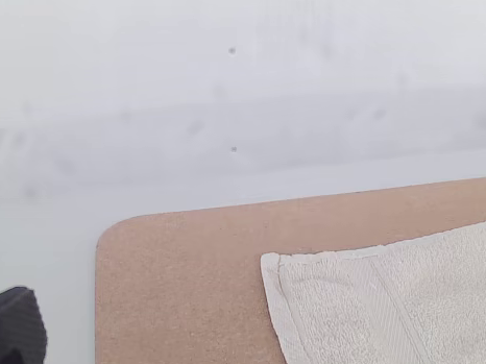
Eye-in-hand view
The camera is 0.295 metres above the work surface.
